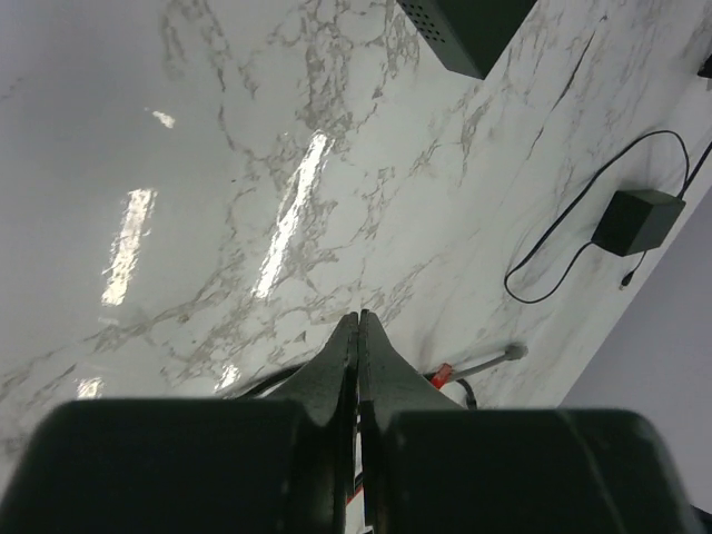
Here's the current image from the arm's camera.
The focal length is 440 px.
Q1. Need depth of the point at (692,45) from the camera.
A1. About 37.0 centimeters.

Q2. distance camera the point at (612,343)
A2. About 77.0 centimeters.

Q3. The point at (543,268) vs the point at (261,147): is the first one farther from the camera? Yes or no?
A3. Yes.

Q4. From the camera's point of view, which is nearer: the point at (180,273) or the point at (605,328)?
A4. The point at (180,273).

Q5. How far off is the point at (346,155) from whoever took this picture?
A5. About 20.8 centimeters.

